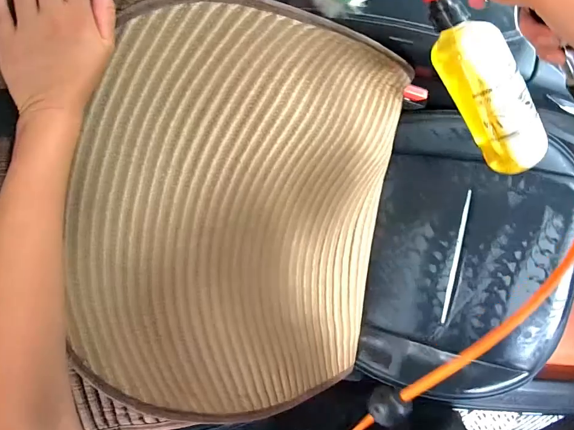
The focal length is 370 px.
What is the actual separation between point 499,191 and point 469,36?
1.183 feet

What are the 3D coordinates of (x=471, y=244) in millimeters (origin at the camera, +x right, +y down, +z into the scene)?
(301, 47, 560)

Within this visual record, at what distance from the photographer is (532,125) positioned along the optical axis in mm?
283

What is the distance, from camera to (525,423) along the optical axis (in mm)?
1148

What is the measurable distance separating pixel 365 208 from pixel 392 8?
0.308m

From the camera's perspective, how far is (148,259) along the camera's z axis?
15.08 inches

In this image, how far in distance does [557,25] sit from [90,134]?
363 millimetres

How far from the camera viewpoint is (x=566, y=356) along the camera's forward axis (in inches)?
31.98

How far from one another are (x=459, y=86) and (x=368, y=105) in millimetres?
179

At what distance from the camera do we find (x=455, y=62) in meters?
0.273

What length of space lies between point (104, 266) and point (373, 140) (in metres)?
0.372

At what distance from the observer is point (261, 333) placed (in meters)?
0.470

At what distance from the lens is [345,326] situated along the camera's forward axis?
0.581 meters

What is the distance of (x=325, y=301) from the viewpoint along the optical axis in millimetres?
562

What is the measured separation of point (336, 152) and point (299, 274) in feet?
0.603

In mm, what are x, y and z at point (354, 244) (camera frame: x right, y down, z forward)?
(108, 47, 590)

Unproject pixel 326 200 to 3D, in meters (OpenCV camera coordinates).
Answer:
(0.056, -0.020, 0.524)

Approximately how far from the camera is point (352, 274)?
0.593 meters
